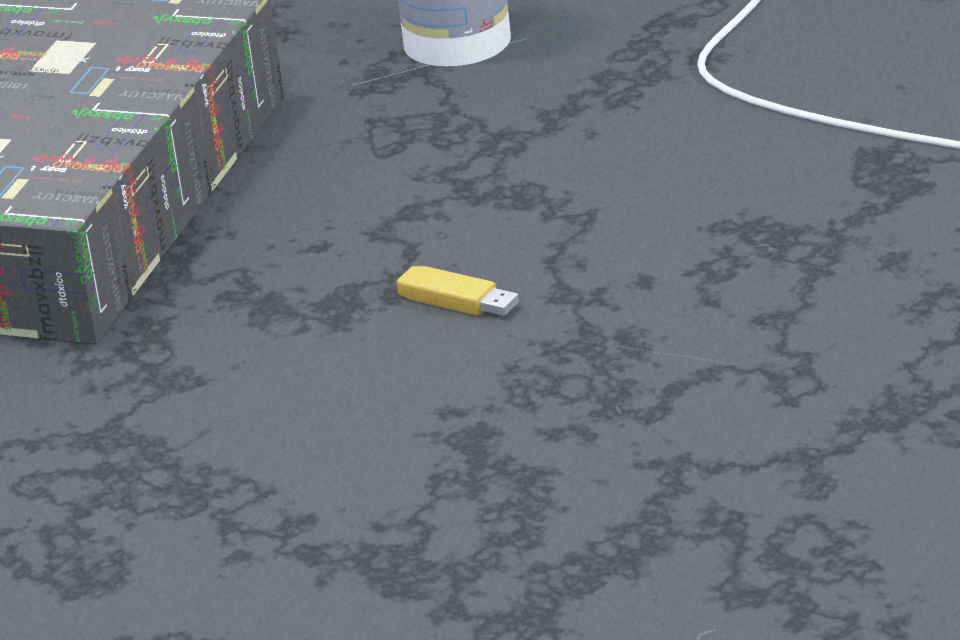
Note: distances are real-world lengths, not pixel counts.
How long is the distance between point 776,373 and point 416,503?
162 millimetres

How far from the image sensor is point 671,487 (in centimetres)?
129.2

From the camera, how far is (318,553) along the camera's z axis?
1.278 meters

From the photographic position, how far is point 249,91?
1.558 metres

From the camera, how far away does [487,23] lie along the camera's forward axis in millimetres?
1605

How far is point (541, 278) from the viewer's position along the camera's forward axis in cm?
143.5

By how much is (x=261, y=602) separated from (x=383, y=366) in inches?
6.44

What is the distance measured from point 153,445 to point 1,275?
0.120m

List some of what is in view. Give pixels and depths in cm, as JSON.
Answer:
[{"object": "plug", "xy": [455, 291], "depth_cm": 141.5}]

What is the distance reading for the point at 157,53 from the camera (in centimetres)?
152.6

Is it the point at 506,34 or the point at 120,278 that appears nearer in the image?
the point at 120,278

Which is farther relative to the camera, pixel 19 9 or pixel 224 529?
pixel 19 9

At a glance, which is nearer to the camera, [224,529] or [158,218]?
[224,529]

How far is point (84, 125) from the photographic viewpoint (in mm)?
1473

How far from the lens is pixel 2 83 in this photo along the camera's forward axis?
151.6cm

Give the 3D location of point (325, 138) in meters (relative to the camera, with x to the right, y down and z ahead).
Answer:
(-0.072, -0.085, 1.561)

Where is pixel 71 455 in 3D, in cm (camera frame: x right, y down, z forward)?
(-16.5, 5.5, 135.3)

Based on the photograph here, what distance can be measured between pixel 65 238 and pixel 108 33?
0.180 meters
